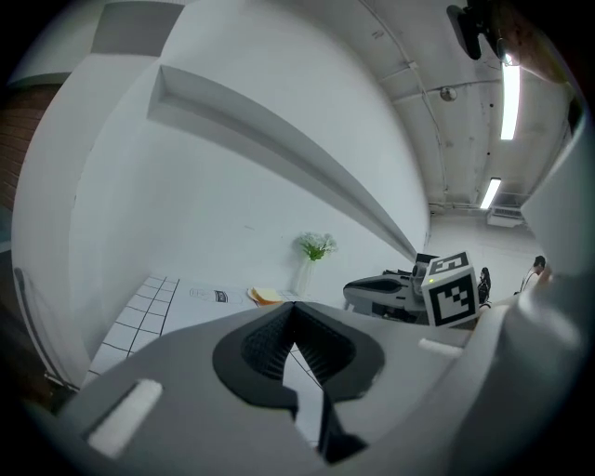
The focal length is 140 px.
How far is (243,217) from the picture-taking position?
578mm

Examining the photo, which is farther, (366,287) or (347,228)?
(347,228)

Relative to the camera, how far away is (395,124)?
1.250 metres

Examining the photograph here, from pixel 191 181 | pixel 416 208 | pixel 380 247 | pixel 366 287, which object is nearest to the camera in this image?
pixel 366 287

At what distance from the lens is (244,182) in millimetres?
561

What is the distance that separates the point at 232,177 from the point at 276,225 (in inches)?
11.57

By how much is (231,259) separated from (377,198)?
3.407 feet

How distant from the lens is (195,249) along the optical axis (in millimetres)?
482

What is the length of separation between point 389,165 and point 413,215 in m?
1.228

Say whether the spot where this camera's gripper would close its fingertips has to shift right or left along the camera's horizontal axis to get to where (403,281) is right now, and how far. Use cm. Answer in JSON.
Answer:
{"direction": "right", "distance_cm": 17.0}

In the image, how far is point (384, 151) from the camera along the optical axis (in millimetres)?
1005

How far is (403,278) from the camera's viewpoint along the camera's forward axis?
0.203 m

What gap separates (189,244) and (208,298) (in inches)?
8.77

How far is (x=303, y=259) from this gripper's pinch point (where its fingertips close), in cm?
69.6

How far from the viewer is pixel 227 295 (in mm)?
499

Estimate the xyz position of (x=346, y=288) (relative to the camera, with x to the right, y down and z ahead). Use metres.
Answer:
(0.084, 0.089, 0.223)

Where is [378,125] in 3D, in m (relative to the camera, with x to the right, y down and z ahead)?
(0.722, -0.980, 0.938)

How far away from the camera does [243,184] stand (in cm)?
55.6

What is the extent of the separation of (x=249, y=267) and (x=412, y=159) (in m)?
2.736

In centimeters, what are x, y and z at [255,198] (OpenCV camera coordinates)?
(-18.4, -16.7, 59.6)

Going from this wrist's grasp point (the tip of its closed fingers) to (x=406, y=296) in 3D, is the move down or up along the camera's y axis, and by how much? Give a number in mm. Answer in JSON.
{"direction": "down", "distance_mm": 31}

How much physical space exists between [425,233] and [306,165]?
13.374 ft

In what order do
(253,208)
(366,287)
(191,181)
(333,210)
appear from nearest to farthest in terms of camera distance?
(366,287)
(191,181)
(253,208)
(333,210)

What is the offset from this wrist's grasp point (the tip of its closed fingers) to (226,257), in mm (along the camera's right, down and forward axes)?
(-306, 35, 446)

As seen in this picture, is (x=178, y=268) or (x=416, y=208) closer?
(x=178, y=268)

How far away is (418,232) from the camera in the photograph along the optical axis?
2.288 meters

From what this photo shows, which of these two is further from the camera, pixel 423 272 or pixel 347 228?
pixel 347 228
